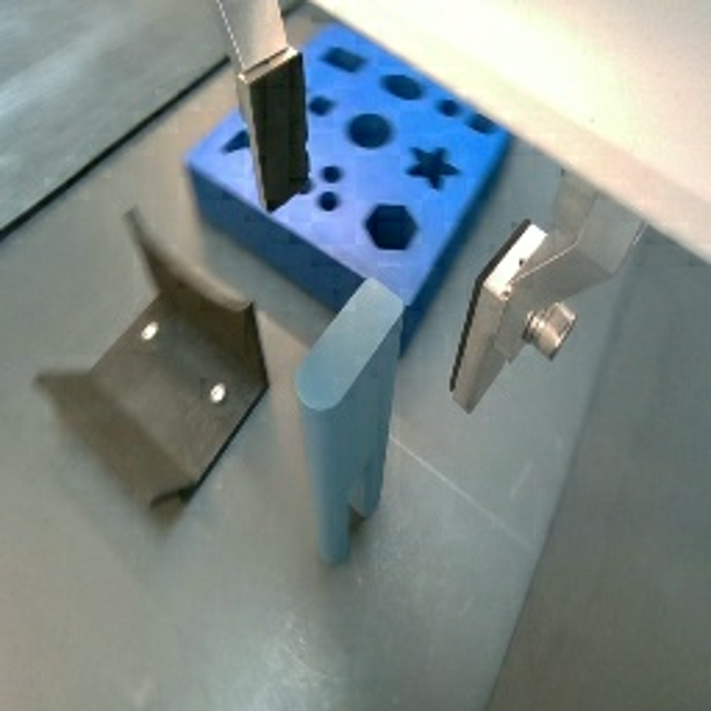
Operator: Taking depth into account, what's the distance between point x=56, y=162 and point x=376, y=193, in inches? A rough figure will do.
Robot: approximately 13 inches
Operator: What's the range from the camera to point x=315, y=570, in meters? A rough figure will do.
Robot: approximately 0.27 meters
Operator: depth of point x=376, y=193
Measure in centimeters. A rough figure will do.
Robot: approximately 36 centimeters
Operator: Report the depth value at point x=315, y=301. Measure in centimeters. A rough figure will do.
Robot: approximately 37 centimeters
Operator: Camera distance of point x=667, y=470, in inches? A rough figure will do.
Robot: approximately 10 inches
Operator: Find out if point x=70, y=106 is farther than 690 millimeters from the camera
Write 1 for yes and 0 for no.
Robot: 0
